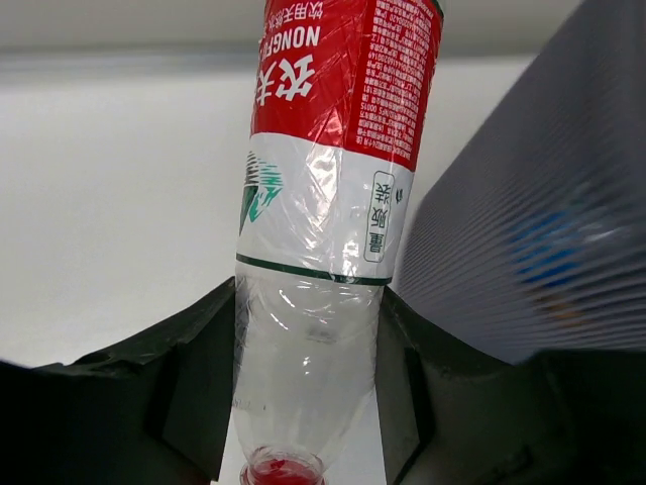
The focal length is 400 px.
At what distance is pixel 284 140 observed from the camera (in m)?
0.11

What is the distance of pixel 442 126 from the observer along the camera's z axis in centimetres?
47.7

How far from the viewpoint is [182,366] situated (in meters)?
0.08

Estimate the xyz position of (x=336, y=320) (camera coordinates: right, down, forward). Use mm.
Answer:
(4, 21, 113)

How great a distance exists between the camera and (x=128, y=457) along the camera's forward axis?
0.07 metres

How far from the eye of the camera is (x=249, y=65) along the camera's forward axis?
1.501 feet

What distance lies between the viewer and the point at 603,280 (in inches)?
6.68

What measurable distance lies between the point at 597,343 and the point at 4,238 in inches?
17.68

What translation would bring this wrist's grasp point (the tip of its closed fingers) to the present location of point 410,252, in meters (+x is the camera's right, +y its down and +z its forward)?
(0.093, -0.011, 0.248)

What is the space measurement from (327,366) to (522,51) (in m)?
0.60

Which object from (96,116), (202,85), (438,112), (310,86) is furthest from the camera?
(438,112)

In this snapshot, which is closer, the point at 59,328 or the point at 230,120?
the point at 59,328

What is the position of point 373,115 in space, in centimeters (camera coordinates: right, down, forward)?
(1.3, -3.4, 10.5)

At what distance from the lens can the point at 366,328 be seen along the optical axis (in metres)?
0.12

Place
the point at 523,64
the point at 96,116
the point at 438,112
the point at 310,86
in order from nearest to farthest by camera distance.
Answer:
the point at 310,86, the point at 96,116, the point at 438,112, the point at 523,64

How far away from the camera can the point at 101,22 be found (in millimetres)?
420

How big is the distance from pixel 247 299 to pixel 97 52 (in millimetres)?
443

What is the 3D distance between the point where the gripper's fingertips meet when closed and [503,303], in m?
0.15

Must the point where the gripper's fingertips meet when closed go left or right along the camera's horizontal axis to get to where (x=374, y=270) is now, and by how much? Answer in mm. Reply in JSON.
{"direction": "right", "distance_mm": 21}

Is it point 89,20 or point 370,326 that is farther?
point 89,20

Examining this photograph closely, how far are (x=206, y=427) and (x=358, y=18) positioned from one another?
110 millimetres

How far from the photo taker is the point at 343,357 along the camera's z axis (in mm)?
118

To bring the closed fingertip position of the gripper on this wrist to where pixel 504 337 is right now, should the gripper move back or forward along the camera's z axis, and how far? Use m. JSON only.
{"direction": "forward", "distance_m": 0.107}

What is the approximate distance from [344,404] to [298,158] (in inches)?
2.98

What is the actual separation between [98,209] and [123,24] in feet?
0.70

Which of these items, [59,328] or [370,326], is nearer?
[370,326]

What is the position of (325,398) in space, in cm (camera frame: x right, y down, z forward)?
(0.1, 4.6, 12.0)
